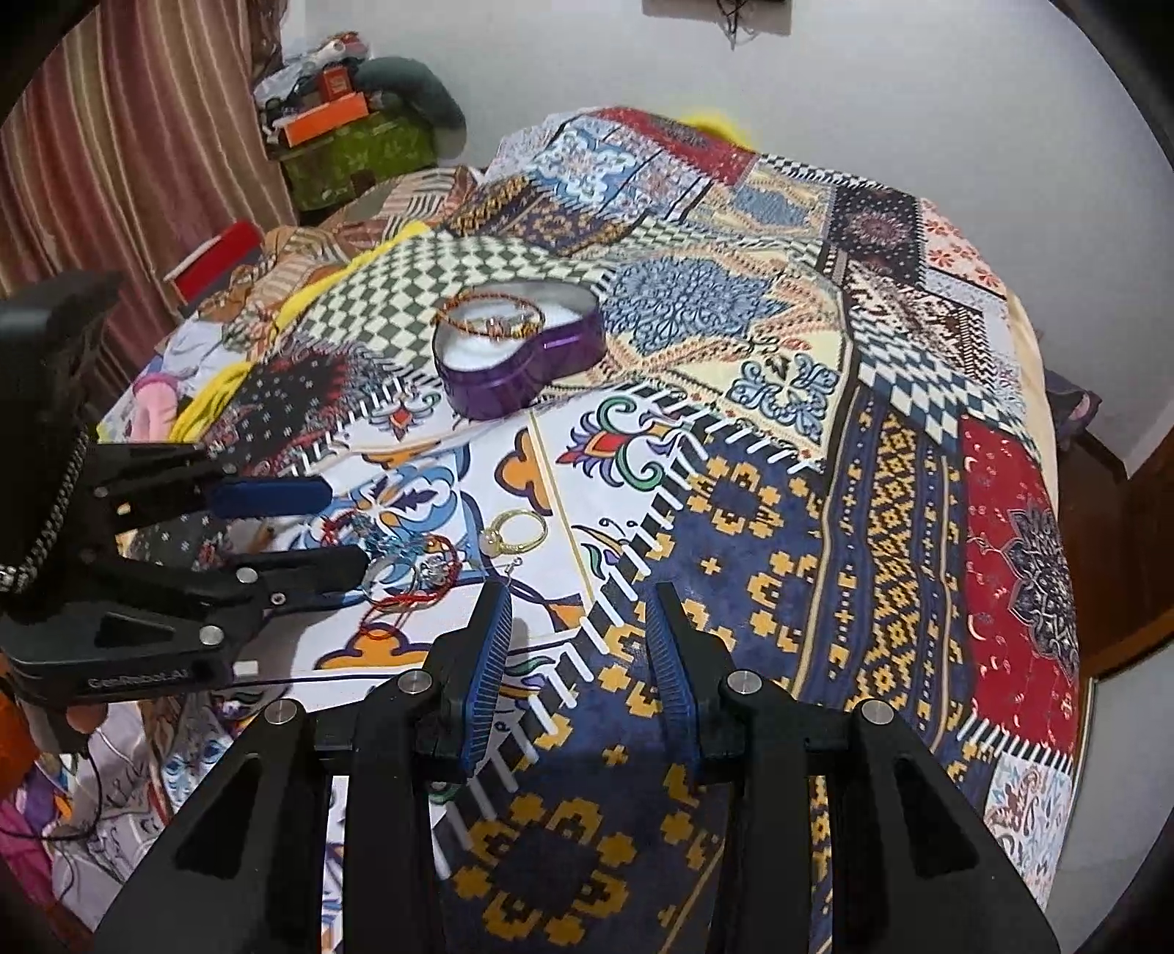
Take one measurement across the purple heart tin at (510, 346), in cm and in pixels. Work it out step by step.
True span ≈ 9.5 cm
Endpoints: (435, 361), (605, 329)
Apparent span = √((605 - 435)² + (361 - 329)²) = 173 px
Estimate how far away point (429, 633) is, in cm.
13.5
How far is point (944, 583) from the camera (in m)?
0.151
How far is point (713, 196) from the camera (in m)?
0.490
